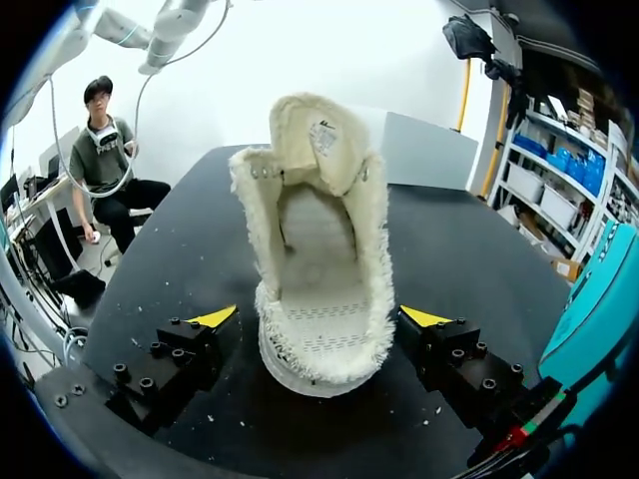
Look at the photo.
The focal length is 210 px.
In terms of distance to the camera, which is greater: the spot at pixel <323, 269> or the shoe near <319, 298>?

spot at pixel <323, 269>

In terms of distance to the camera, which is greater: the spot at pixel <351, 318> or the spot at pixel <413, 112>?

spot at pixel <413, 112>

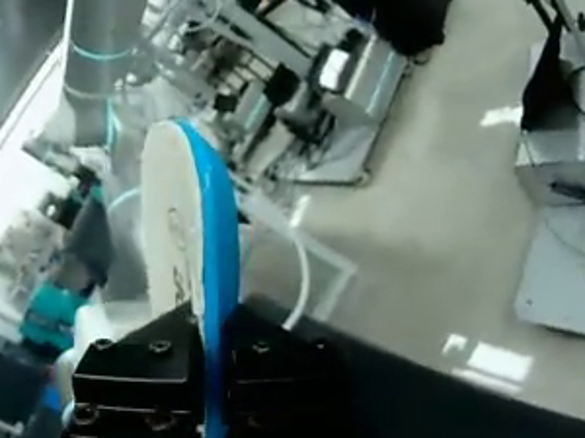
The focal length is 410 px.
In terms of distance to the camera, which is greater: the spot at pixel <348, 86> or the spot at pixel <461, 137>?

spot at pixel <348, 86>

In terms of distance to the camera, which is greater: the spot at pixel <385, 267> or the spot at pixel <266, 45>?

spot at pixel <266, 45>

